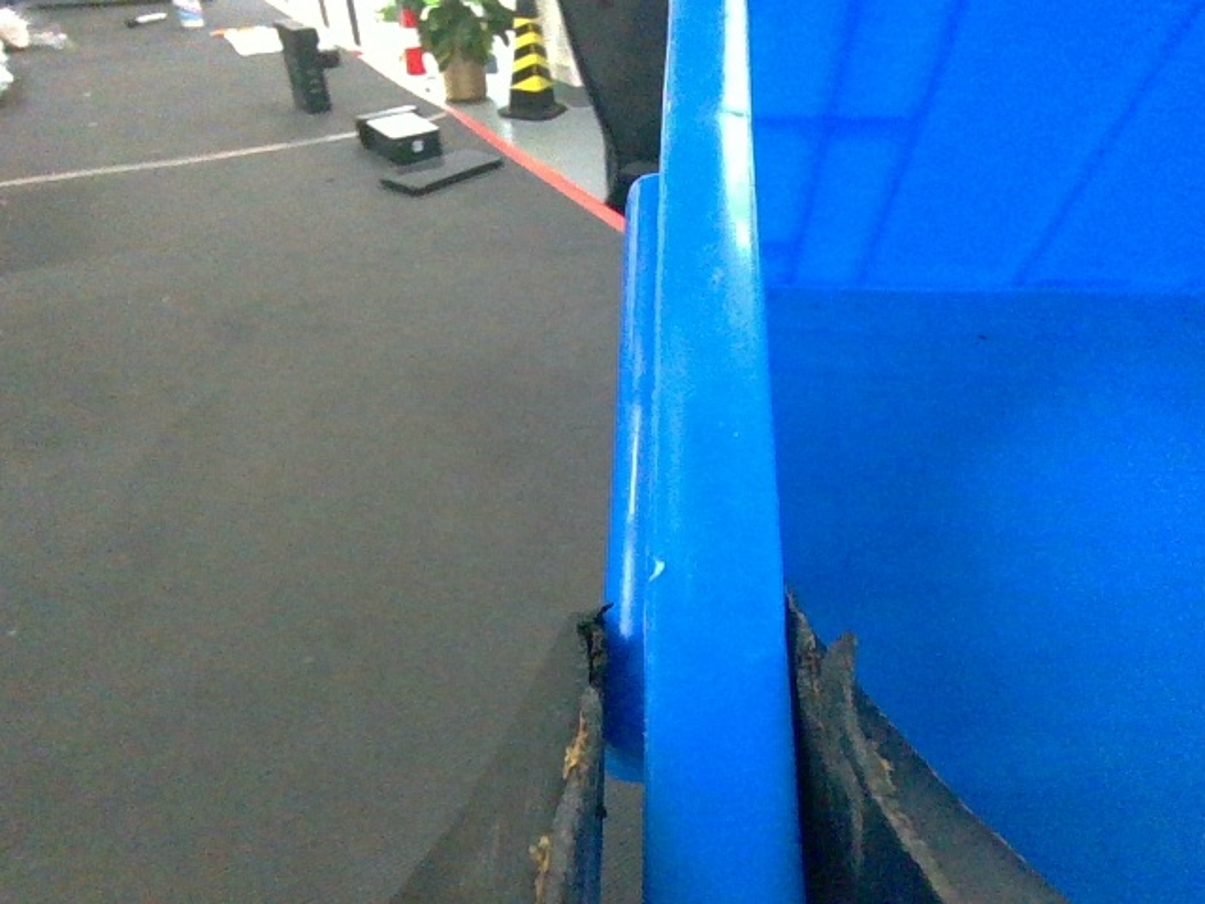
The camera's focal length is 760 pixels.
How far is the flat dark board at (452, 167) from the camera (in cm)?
109.0
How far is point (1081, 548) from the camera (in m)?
0.257
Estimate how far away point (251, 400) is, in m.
0.642
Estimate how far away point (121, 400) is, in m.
0.645
